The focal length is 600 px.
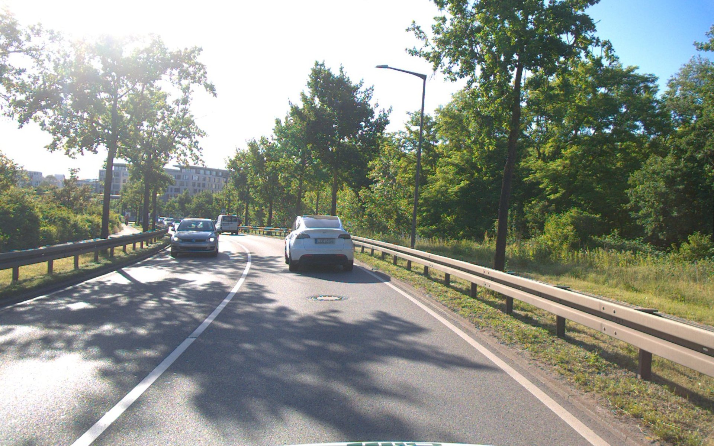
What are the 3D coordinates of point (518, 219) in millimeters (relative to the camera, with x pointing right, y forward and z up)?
(9451, 36554, 18)

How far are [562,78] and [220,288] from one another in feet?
26.5

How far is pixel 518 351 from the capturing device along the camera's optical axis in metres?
6.97

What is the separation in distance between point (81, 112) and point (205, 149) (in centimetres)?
1383

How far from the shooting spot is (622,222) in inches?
1515

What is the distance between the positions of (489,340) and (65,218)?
26529 mm

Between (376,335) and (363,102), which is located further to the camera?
(363,102)

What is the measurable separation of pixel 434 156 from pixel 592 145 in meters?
18.0

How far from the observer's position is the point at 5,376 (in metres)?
5.73

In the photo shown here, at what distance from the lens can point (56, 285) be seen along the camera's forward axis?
13.0 meters

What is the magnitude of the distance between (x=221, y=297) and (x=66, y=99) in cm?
1432

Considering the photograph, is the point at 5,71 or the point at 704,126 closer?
the point at 5,71

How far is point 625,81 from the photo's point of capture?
3381cm

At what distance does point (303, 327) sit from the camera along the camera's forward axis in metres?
8.55

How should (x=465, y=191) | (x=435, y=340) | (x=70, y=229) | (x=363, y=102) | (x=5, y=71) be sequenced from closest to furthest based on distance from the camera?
(x=435, y=340) → (x=5, y=71) → (x=70, y=229) → (x=363, y=102) → (x=465, y=191)

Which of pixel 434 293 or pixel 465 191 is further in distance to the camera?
pixel 465 191

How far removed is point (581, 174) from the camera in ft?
115

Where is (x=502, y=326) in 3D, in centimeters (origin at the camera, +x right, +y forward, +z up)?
(194, 832, -141)

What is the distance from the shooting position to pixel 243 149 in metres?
70.0

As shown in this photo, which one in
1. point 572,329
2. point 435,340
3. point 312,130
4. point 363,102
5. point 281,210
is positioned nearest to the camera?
point 435,340

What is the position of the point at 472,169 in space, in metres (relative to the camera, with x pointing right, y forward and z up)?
(7.86, 42.98, 3.42)

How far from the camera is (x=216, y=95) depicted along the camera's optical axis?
2135 cm

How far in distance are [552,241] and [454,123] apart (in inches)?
800
